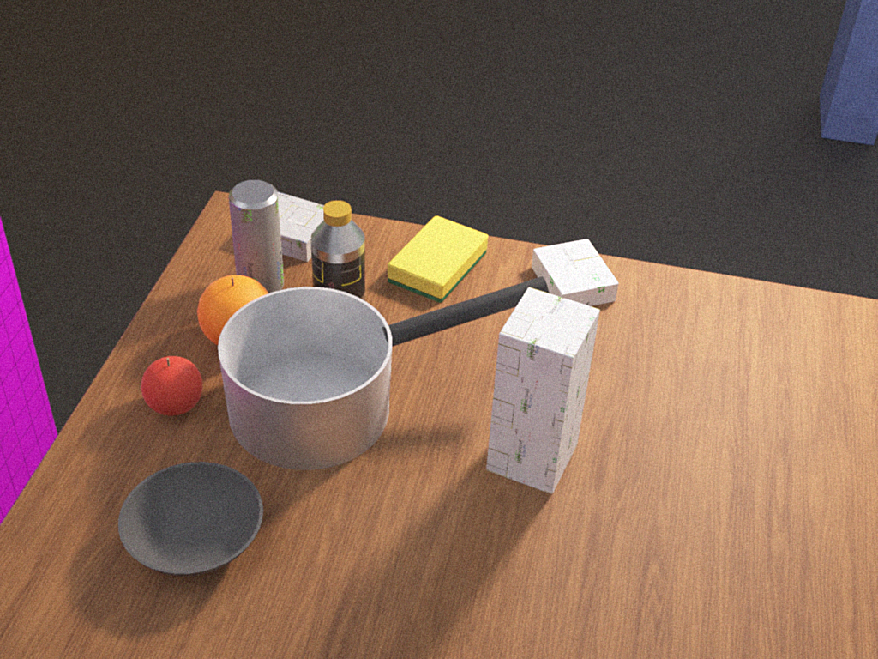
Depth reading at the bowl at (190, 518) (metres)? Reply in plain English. Looks like 1.10 m.
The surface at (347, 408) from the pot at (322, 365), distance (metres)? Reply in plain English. Roughly 0.16 m in a straight line.
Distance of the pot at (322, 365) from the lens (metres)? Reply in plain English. It's roughly 1.26 m from the lens.
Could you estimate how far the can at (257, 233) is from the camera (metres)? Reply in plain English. About 1.28 m from the camera.
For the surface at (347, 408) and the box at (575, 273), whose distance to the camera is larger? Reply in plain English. The box at (575, 273), by depth.
